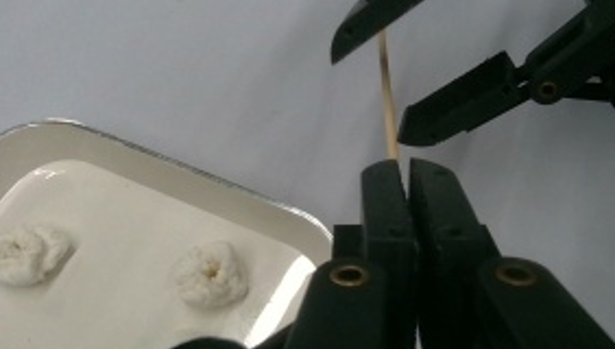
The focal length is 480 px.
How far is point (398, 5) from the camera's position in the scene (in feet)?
0.43

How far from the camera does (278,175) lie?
194mm

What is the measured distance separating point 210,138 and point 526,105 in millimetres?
137

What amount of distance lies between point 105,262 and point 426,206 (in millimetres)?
136

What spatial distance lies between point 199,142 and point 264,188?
0.119ft

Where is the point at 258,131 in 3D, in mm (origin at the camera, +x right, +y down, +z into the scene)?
(-20, -18, 204)

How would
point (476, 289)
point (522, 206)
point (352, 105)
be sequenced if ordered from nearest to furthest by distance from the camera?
point (476, 289)
point (522, 206)
point (352, 105)

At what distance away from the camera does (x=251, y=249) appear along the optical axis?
0.580ft

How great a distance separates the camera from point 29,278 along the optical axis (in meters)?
0.17

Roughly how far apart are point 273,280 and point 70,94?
0.421ft

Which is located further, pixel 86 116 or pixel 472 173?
pixel 86 116

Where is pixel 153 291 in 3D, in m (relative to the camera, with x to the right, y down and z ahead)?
(-0.054, 0.041, 0.173)

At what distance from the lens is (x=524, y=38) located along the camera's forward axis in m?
0.22

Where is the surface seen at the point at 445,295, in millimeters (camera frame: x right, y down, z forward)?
(22, 19, 73)

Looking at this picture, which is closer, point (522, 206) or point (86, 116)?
point (522, 206)

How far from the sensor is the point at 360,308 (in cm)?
6.2

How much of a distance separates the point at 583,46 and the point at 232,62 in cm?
15.0

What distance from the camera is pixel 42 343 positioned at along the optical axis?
0.17 meters

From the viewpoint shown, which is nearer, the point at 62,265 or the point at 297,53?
the point at 62,265

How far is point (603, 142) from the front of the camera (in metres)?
0.19

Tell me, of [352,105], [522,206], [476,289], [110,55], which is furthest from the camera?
[110,55]

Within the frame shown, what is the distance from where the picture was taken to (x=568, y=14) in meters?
0.22

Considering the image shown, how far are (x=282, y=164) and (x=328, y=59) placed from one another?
0.06 m
